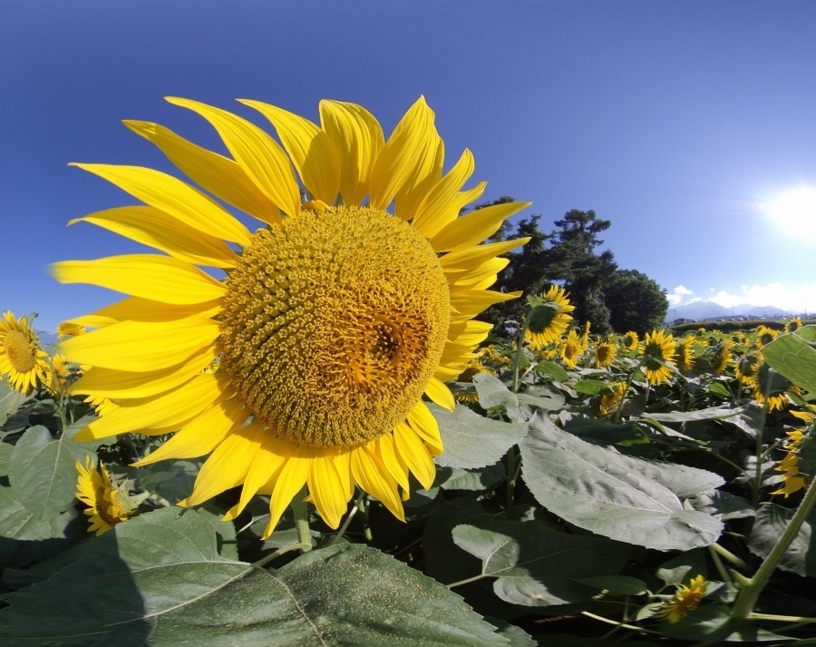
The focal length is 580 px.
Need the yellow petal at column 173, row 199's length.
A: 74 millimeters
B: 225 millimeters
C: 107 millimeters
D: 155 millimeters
C
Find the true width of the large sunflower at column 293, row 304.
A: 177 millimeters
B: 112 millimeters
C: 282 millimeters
C
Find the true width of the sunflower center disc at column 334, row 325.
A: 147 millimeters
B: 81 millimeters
A
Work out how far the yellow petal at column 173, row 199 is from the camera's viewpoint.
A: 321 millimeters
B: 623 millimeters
A
